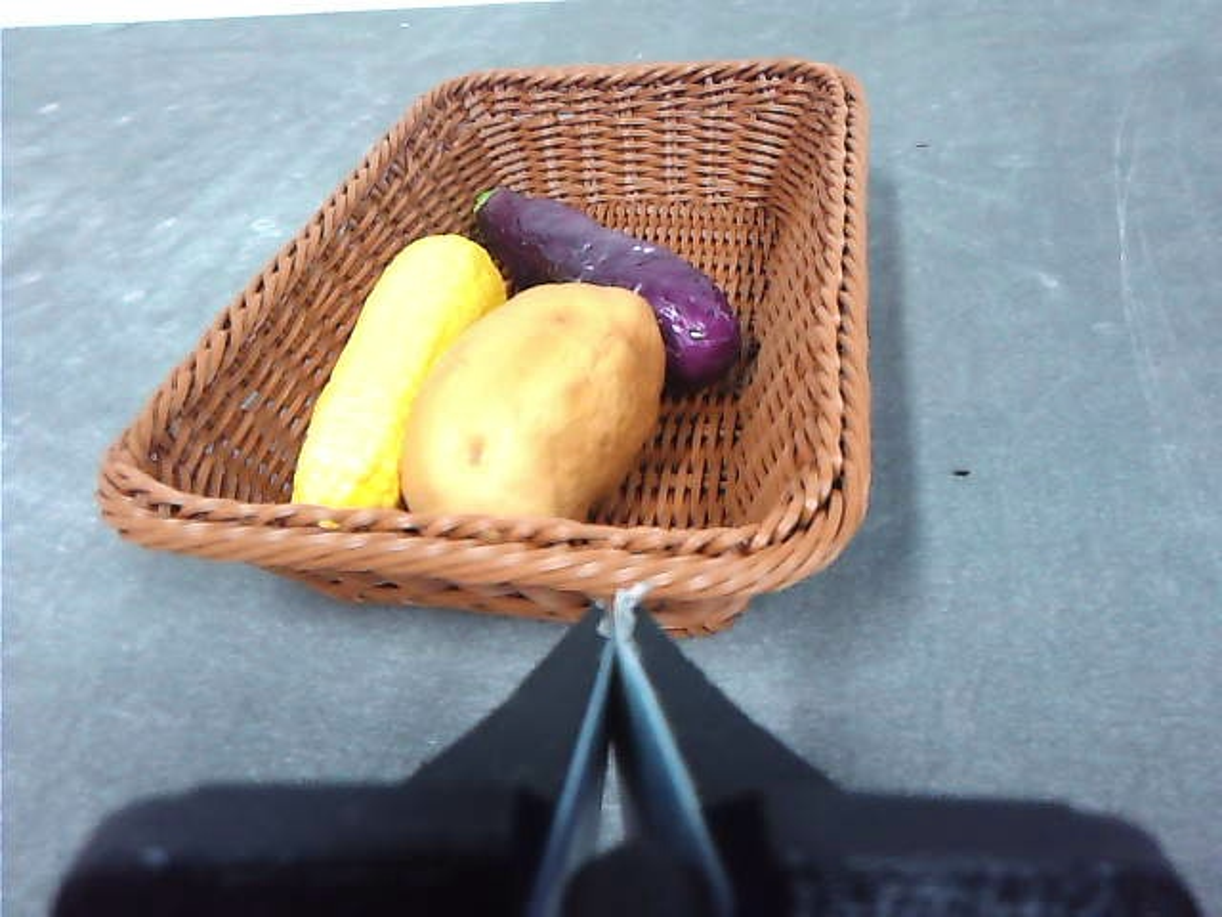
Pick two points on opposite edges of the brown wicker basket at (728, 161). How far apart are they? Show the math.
Actual span ≈ 18.9 cm
Opposite edges: (194, 351), (866, 344)
Span in the image = √((866 - 194)² + (351 - 344)²) = 672 px
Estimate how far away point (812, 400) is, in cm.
21.8
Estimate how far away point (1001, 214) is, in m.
0.388
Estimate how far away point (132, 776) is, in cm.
22.1
